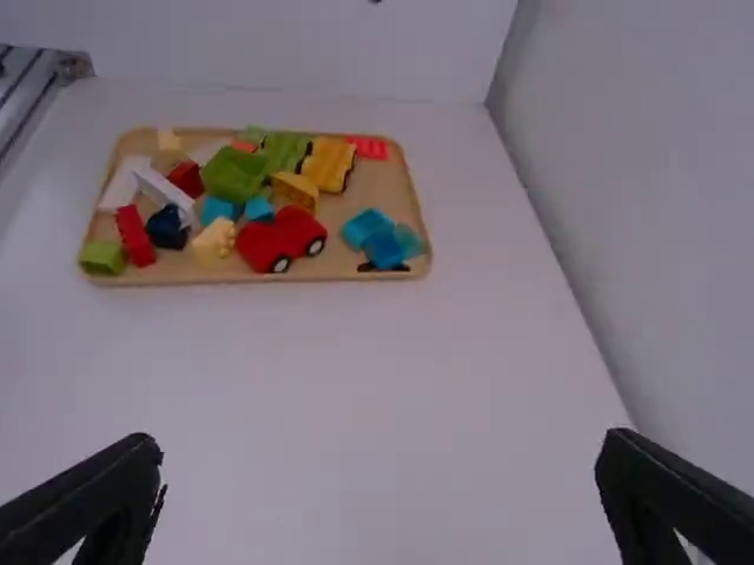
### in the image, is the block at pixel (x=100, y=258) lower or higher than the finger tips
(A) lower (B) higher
(B)

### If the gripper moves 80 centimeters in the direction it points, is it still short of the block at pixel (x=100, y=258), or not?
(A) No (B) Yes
(A)

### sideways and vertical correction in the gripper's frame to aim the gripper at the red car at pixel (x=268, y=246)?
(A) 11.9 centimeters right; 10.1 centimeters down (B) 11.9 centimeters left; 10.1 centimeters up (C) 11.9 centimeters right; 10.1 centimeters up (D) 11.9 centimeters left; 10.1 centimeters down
(D)

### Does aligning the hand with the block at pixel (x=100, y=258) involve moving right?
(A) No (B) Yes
(A)

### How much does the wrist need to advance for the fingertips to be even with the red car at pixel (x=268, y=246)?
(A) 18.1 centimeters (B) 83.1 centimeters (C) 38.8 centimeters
(C)

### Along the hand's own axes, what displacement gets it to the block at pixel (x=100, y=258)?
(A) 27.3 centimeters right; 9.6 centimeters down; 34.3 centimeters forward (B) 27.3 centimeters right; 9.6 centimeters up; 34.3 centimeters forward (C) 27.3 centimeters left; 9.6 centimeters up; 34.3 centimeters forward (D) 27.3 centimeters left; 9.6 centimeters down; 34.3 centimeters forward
(D)

